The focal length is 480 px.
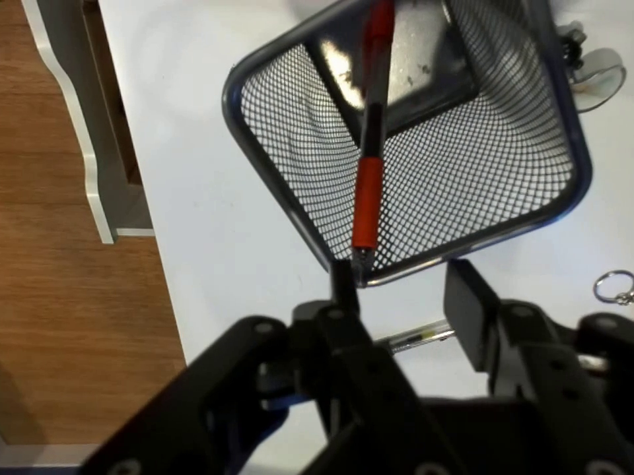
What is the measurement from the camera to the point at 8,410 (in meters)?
1.771

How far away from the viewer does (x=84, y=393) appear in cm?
168.7

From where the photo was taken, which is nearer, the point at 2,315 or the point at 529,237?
the point at 529,237

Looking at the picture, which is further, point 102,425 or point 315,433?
point 102,425

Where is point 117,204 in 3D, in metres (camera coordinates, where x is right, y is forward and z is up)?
(-0.281, 0.679, 0.046)

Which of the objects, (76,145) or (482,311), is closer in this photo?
(482,311)

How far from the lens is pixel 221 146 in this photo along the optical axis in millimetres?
291

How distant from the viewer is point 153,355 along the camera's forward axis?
1.542 meters

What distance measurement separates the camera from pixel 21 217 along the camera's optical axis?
1.267 meters

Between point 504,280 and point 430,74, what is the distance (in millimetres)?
150

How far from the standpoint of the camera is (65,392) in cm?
168.9

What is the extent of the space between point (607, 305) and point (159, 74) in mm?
324

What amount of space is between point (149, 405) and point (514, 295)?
0.296m

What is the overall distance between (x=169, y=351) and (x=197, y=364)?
152.7 cm

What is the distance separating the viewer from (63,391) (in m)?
1.690

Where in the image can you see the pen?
(368,198)

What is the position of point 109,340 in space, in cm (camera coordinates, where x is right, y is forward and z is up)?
(-65.2, 151.8, -32.6)

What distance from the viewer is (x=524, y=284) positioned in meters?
0.330
